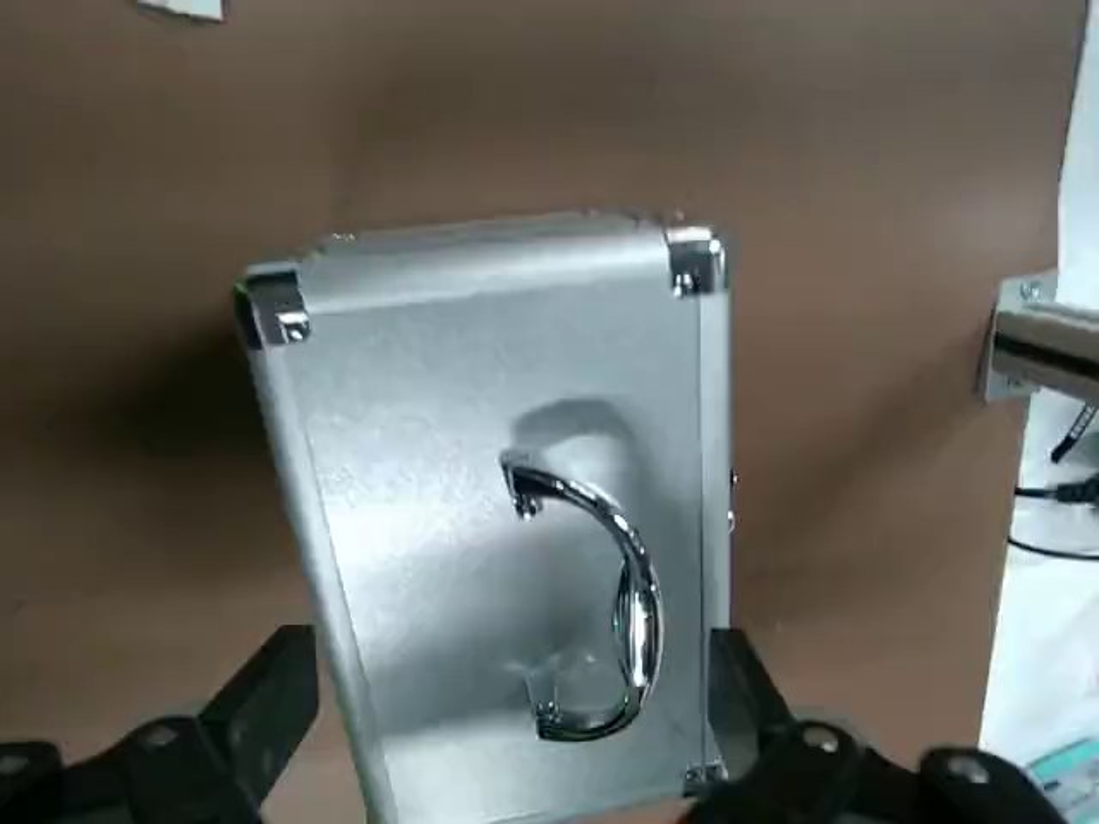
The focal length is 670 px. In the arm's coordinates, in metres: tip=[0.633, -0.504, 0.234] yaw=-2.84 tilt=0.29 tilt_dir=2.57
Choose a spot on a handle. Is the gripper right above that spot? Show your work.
Handle: at (641, 630)
Where the gripper would land: (489, 495)
Error right in the picture ≈ 0.049 m
Error up in the picture ≈ -0.046 m
Picture right, in the arm's axes = (cos(yaw), sin(yaw)) = (cos(-2.84), sin(-2.84)) = (-0.955, -0.297)
Picture up, in the arm's axes = (-sin(yaw), cos(yaw)) = (0.297, -0.955)
Move = error right × picture right + error up × picture up = 0.049 × (-0.955, -0.297) + (-0.046) × (0.297, -0.955) = (-0.060, 0.029) m
Target = tip + move = (0.633, -0.504) + (-0.060, 0.029) = (0.573, -0.475) m
Length of the move = √((-0.060)² + 0.029²) = 0.067 m
Lined up (within 0.02 m)? 0.067 ≥ 0.02, so no
